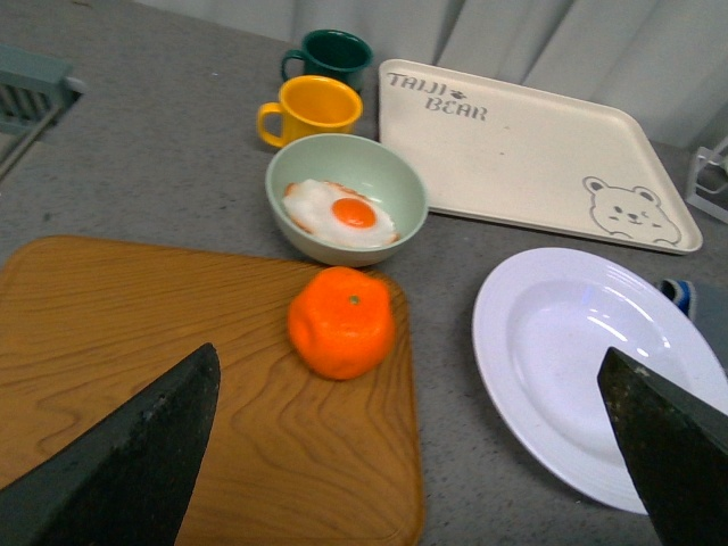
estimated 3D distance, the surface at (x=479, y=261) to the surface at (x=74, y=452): 403mm
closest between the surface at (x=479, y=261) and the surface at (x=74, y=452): the surface at (x=74, y=452)
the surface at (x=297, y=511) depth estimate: 266mm
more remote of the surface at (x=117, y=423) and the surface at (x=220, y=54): the surface at (x=220, y=54)
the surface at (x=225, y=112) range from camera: 485mm
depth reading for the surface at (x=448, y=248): 437mm
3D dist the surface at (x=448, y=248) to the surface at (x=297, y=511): 267mm
